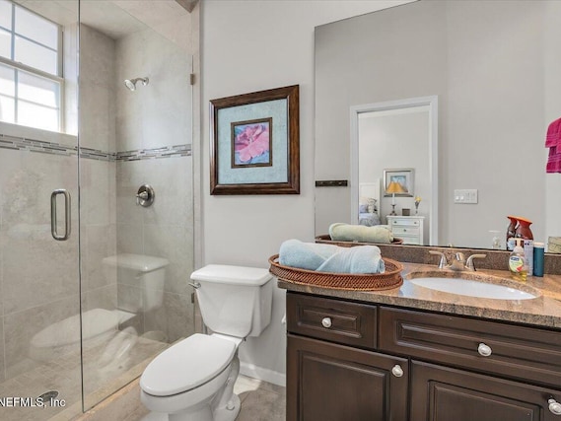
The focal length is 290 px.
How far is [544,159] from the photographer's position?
1297 millimetres

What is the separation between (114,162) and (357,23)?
1896 mm

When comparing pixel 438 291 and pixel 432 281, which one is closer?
pixel 438 291

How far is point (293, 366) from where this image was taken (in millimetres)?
1158

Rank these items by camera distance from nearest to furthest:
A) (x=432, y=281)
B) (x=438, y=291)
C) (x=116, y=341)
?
1. (x=438, y=291)
2. (x=432, y=281)
3. (x=116, y=341)

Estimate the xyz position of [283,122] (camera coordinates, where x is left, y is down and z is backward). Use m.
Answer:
(-0.02, -0.54, -1.81)

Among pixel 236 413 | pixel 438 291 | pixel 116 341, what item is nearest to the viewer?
pixel 438 291

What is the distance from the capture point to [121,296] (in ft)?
7.00

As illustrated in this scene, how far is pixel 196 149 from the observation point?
212cm

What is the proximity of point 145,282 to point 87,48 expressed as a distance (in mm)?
1739

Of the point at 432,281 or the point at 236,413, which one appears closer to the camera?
the point at 432,281

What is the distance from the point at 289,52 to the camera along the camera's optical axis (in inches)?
70.2

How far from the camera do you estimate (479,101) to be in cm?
138

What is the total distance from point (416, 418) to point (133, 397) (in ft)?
4.93

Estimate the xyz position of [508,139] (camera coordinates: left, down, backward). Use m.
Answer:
(-1.02, -0.32, -1.34)

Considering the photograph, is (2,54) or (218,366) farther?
(2,54)

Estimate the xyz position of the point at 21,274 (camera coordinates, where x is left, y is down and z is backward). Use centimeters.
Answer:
(166, 41, -181)

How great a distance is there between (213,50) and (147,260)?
161 centimetres

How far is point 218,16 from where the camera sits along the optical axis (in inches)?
78.7

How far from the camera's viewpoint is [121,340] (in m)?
2.02

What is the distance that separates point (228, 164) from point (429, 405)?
5.38 ft

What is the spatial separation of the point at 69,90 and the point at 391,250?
2.48 metres

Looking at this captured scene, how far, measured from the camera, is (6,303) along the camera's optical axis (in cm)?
174
